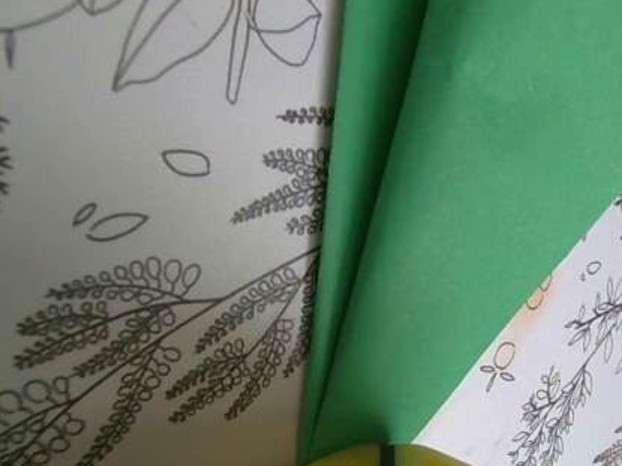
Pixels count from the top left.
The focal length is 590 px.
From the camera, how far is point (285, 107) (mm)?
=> I'd say 73 millimeters.
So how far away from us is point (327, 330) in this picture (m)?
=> 0.083 meters, roughly.
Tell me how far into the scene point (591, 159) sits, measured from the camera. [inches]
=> Its depth is about 3.2 inches.
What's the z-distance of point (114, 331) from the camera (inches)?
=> 2.6 inches, roughly.
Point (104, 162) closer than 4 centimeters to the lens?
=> no
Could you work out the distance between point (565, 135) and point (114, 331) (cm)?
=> Roughly 6.4 centimeters in a straight line.
